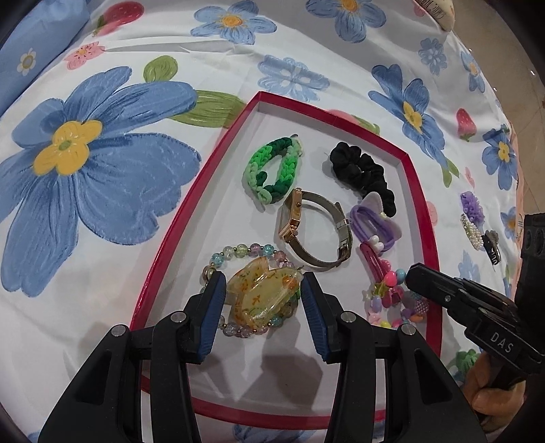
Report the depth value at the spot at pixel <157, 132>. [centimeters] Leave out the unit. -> 15.7
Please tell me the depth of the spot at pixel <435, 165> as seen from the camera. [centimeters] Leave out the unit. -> 28.4
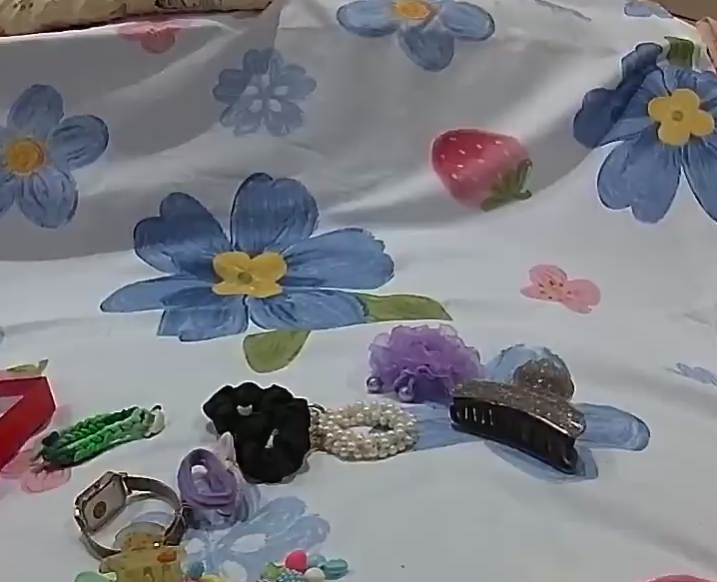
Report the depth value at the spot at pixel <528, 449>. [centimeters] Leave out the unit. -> 34.7
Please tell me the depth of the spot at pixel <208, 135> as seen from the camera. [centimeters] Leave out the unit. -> 66.9
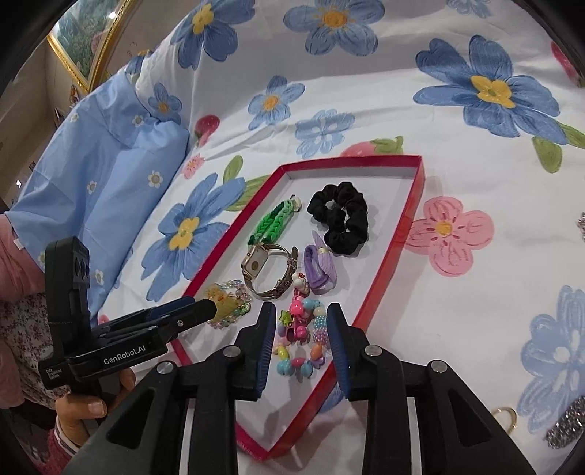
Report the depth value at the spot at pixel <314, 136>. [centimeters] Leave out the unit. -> 34.3
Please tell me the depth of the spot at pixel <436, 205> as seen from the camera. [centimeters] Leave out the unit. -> 17.8
